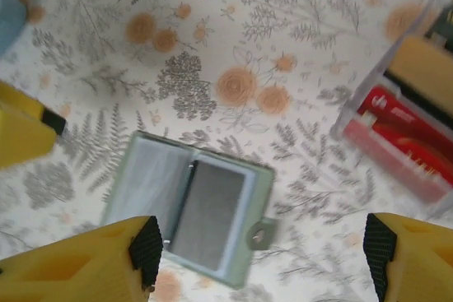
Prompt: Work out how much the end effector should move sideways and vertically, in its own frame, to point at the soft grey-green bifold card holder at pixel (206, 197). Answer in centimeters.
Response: Move the gripper 4.8 centimeters to the left and 12.7 centimeters down.

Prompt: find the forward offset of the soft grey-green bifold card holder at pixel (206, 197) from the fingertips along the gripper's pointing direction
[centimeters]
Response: Around 16.1 centimeters forward.

